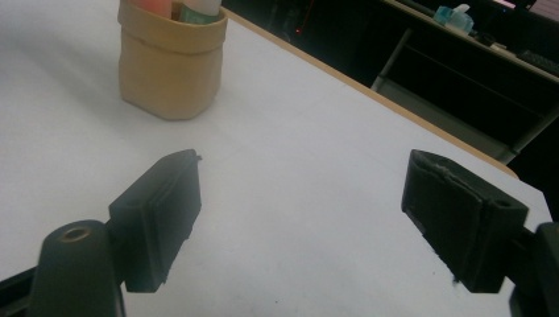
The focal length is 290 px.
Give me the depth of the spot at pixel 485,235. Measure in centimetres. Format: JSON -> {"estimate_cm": 6.5}
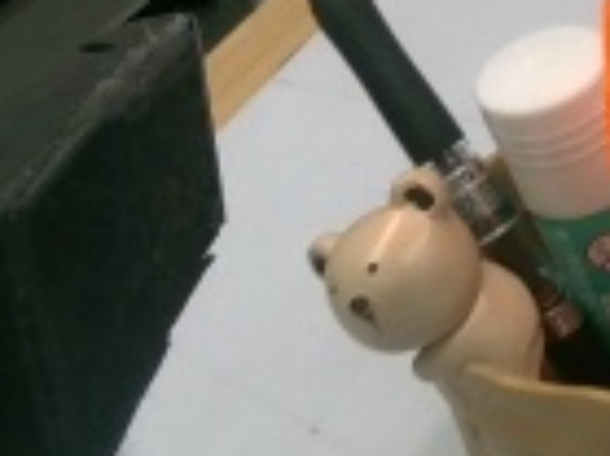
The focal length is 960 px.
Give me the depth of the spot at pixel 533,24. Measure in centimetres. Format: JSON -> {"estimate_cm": 35.8}
